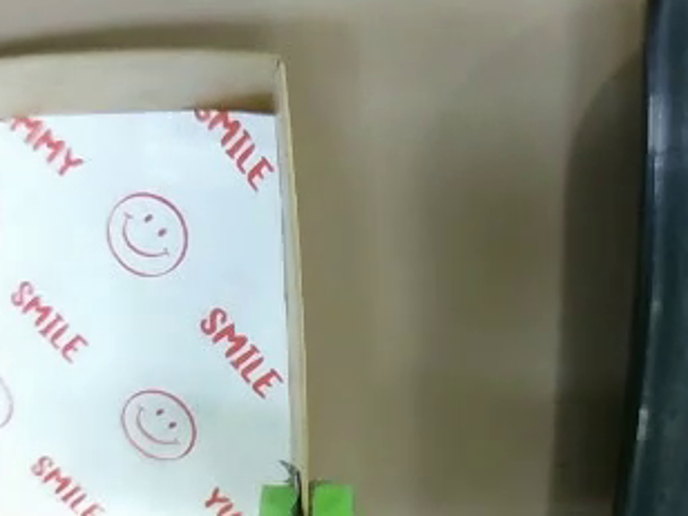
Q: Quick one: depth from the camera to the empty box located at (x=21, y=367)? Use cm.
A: That's 17.1 centimetres.
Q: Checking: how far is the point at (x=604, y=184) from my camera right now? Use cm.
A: I'd say 15.8 centimetres.
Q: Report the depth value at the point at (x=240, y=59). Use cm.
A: Looks like 15.1 centimetres.
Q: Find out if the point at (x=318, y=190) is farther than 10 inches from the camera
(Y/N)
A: N
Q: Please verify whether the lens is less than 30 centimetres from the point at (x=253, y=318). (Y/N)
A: Y
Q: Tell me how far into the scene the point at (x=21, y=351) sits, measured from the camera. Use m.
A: Maybe 0.170 metres.
